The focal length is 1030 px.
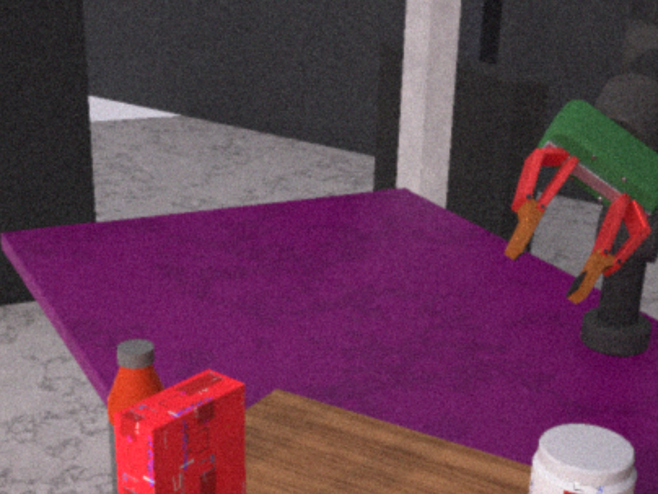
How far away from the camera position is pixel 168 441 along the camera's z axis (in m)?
0.724

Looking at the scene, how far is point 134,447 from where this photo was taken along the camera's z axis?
0.725 m

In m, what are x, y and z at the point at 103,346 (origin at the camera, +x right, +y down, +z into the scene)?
(-0.268, 0.119, 1.248)

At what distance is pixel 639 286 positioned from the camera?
1245mm

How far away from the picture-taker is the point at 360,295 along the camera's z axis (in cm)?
142.2

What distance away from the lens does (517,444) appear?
104.9cm

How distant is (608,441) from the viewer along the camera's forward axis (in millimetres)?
861

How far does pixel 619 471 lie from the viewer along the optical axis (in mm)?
819

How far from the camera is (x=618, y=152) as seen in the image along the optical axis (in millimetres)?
911

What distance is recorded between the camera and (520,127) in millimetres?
2724
